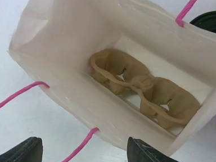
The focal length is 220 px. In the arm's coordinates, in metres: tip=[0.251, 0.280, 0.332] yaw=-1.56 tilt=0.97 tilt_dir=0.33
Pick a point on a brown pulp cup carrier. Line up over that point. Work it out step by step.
Brown pulp cup carrier: at (145, 86)
Where the gripper would land: (143, 121)
Gap right in the picture ≈ 0.001 m
Gap up in the picture ≈ 0.061 m
Picture right, in the arm's axes = (cos(yaw), sin(yaw)) = (cos(-1.56), sin(-1.56)) = (0.011, -1.000)
Picture up, in the arm's axes = (-sin(yaw), cos(yaw)) = (1.000, 0.011)
Move = gap right × picture right + gap up × picture up = 0.001 × (0.011, -1.000) + 0.061 × (1.000, 0.011) = (0.061, 0.000) m
New position = tip + move = (0.251, 0.280) + (0.061, 0.000) = (0.312, 0.280) m
Distance to move = √(0.061² + 0.000²) = 0.061 m
Lined up before moving (within 0.02 m)? 0.061 ≥ 0.02, so no
